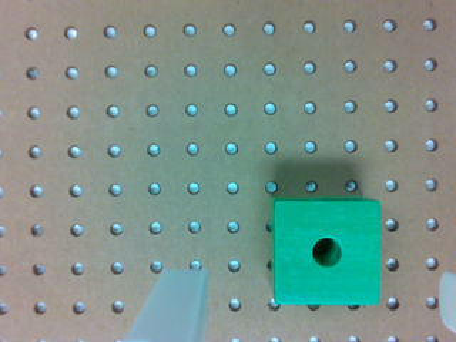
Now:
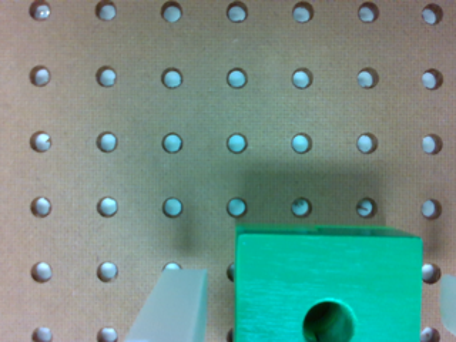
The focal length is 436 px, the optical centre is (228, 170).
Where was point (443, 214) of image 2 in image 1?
[399, 188]
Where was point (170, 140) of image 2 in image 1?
[230, 147]
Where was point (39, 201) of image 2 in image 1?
[153, 186]
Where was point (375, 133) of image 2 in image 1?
[356, 139]
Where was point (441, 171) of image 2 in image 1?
[397, 162]
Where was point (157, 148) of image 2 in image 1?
[222, 152]
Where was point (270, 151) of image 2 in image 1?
[291, 153]
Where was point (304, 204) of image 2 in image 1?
[312, 184]
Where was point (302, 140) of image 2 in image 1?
[311, 145]
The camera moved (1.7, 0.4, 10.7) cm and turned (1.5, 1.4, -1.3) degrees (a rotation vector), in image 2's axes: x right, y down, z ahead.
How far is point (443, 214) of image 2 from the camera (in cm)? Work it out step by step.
Same point in image 1: (399, 188)
Lens distortion: small
With the camera's turn undone = (399, 188) rotated by (-1.5, -1.4, 1.3) degrees = (386, 203)
Disparity in x = 386 - 443 = -57 px
Pixels from centre = 386 - 228 = 158 px
Depth = (focal length × move right - pixels from centre × move ahead) / disparity = (436 × 1.7 - 158 × 10.7) / (-57) = (741.2 - 1690.6) / (-57) = -949.4 / (-57) = 16.7 cm
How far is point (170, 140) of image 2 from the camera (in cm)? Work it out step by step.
Same point in image 1: (230, 147)
Lens distortion: small
With the camera's turn undone = (230, 147) rotated by (-1.5, -1.4, 1.3) degrees = (220, 158)
Disparity in x = 220 - 170 = 50 px
Pixels from centre = 220 - 228 = -8 px
Depth = (focal length × move right - pixels from centre × move ahead) / disparity = (436 × 1.7 - (-8) × 10.7) / 50 = (741.2 - (-85.6)) / 50 = 826.8 / 50 = 16.5 cm
